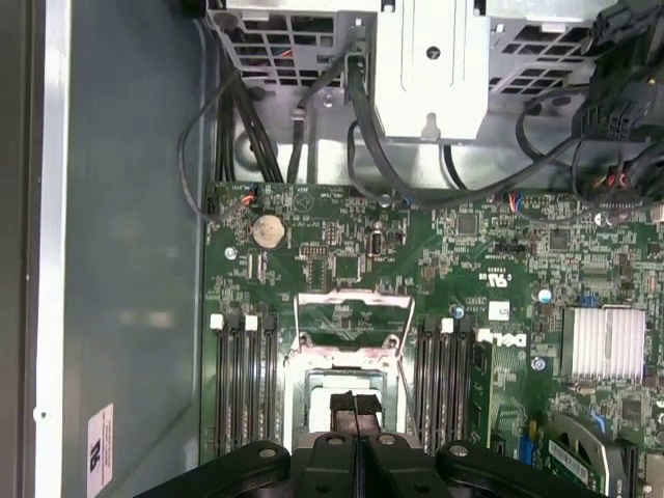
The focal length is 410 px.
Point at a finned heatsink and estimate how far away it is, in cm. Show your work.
Pixel: (603, 339)
Edge pixels: (564, 340), (643, 345)
Apparent size = sqrt((643 - 564)**2 + (345 - 340)**2) = 79 px
True size ~ 5.0 cm
Depth = focal length * true size / apparent size = 410 * 5.0 / 79 = 25.9 cm
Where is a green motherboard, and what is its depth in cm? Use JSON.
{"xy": [337, 291], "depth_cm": 25.8}
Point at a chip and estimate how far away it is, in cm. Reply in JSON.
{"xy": [467, 225], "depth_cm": 25.8}
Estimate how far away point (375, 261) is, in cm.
25.8
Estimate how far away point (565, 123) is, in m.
0.272
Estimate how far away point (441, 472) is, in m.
0.107
